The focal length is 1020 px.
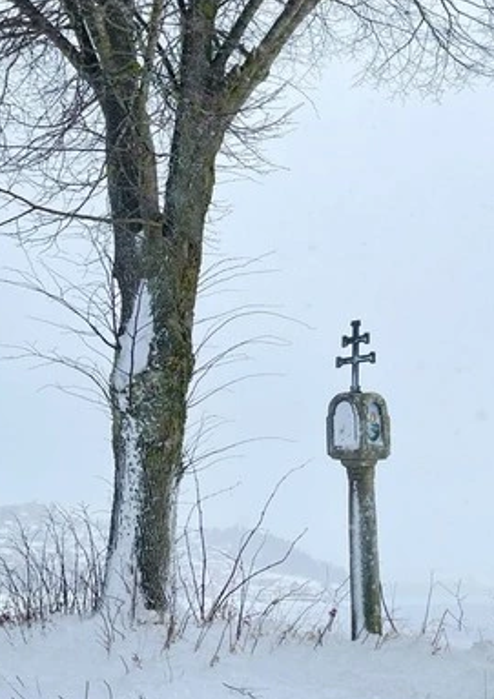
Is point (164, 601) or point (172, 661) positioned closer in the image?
point (172, 661)

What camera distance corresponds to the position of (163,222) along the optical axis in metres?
5.71

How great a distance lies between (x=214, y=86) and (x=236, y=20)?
0.43 m

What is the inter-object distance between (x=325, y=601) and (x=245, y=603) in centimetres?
105

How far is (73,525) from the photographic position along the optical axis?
6.15 metres

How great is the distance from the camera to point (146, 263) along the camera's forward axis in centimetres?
563

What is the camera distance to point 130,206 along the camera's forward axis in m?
5.83

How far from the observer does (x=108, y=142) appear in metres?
5.78

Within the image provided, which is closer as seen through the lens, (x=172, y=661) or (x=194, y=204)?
(x=172, y=661)

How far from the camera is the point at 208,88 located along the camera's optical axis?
19.6ft

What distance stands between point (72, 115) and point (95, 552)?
248 centimetres

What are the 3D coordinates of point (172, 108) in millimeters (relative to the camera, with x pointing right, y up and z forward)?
(-426, 1373, 5712)

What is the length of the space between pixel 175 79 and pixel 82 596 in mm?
3035

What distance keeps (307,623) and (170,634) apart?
1272mm

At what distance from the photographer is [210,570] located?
5.41 metres

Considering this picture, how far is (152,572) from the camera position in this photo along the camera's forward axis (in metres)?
5.41

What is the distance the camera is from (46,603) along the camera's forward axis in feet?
19.7

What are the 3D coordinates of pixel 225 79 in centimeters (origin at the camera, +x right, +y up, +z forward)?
(-13, 162, 600)

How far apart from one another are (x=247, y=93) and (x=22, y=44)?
4.67 feet

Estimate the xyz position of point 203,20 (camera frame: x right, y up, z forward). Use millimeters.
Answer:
(-250, 1871, 5675)
